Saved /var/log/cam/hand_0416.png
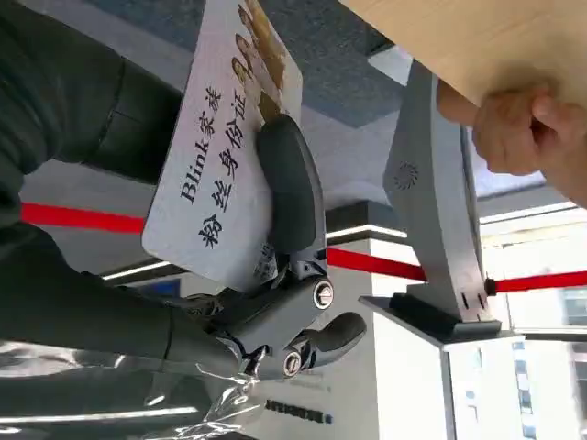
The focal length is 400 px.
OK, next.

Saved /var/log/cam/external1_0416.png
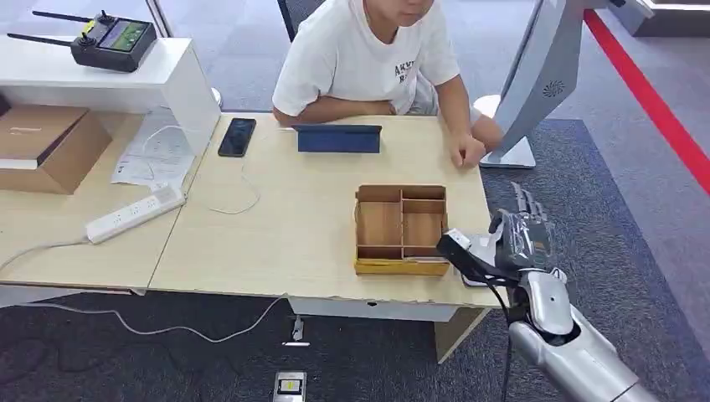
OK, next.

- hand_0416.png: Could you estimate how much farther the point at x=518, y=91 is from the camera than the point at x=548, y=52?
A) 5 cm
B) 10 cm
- A
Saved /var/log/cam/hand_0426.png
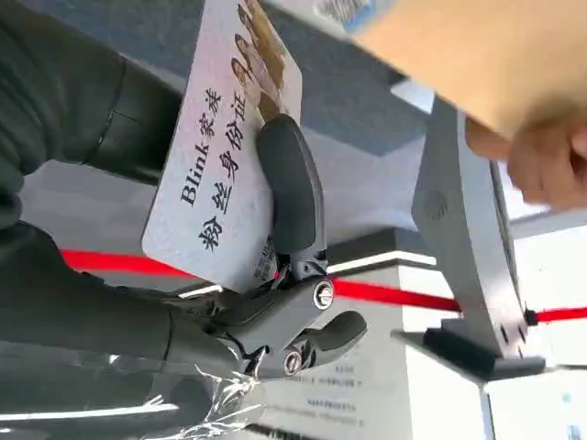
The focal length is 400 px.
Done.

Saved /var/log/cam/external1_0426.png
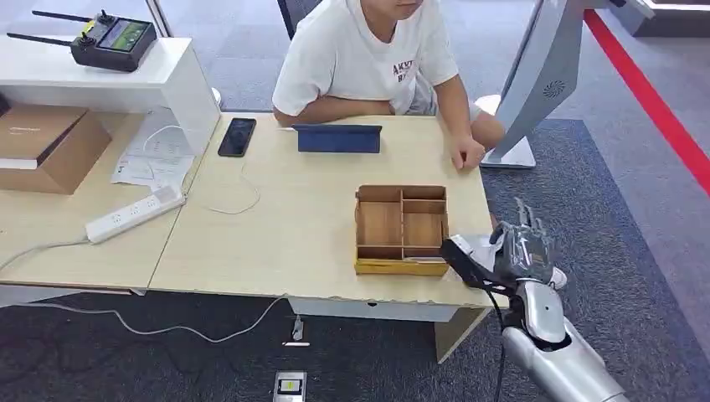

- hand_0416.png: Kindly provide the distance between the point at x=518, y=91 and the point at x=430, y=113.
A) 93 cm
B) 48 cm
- A
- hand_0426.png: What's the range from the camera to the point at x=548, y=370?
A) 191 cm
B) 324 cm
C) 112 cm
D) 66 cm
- C
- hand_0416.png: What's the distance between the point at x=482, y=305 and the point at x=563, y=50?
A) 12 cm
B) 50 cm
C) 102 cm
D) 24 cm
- C
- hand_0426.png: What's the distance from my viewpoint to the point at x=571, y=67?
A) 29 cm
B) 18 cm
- A
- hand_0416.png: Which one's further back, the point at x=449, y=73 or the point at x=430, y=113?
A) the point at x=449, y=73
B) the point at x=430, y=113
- B
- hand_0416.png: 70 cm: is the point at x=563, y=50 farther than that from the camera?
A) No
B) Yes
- A
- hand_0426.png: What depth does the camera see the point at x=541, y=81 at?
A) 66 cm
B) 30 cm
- B
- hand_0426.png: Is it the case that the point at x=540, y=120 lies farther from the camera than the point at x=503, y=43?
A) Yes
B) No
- A
